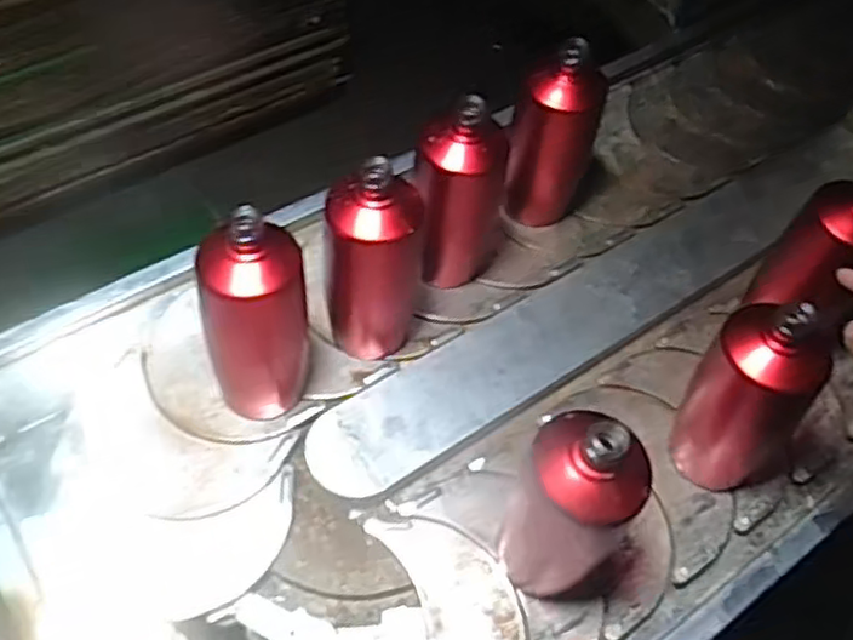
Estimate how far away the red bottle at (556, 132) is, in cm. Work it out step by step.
Endpoints: (578, 37), (528, 227)
Real size ~ 19.2 cm
Size in the image = sqrt((578 - 528)**2 + (227 - 37)**2) = 196 px
Focal length ~ 820 px
Distance = focal length * real size / size in the image = 820 * 19.2 / 196 = 80.3 cm
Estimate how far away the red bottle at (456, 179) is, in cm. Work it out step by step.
Endpoints: (461, 99), (461, 286)
Real size ~ 17.1 cm
Size in the image = 286 - 99 = 187 px
Distance = focal length * real size / size in the image = 820 * 17.1 / 187 = 75.0 cm
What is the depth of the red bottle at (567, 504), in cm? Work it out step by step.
Endpoints: (603, 413), (535, 598)
Real size ~ 13.9 cm
Size in the image = sqrt((603 - 535)**2 + (598 - 413)**2) = 197 px
Distance = focal length * real size / size in the image = 820 * 13.9 / 197 = 57.9 cm
